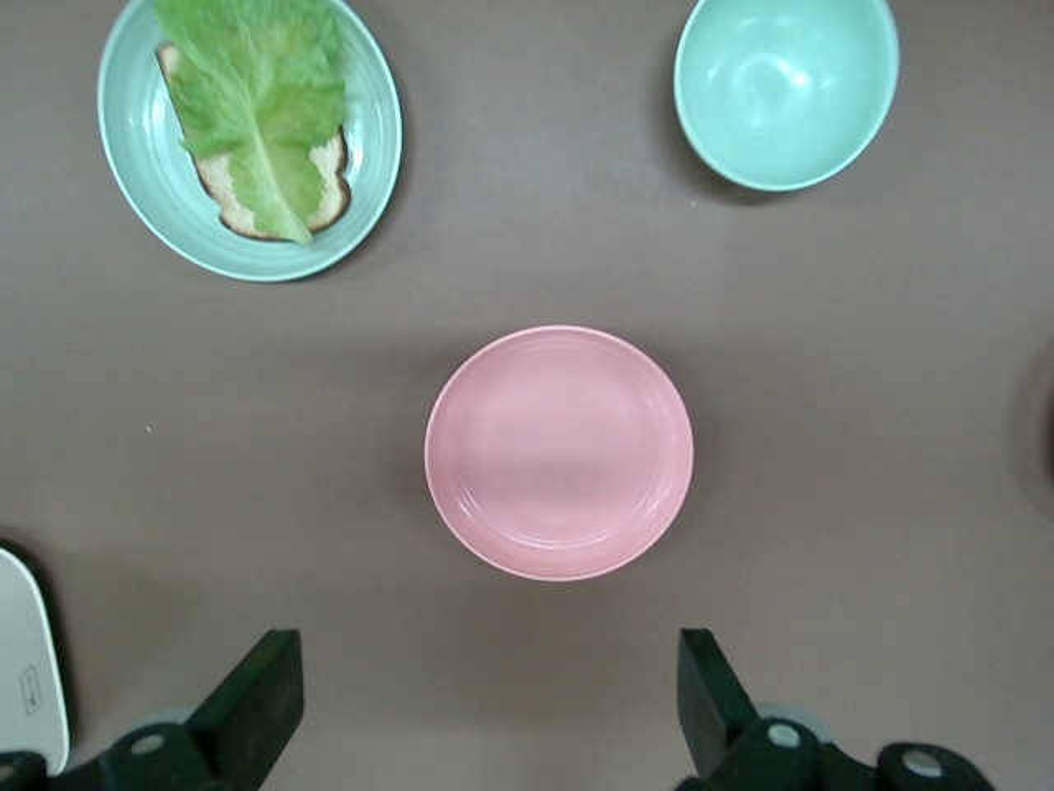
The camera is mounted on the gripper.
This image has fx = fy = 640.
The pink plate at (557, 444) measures 198 millimetres across.
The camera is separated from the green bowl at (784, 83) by 422 millimetres.
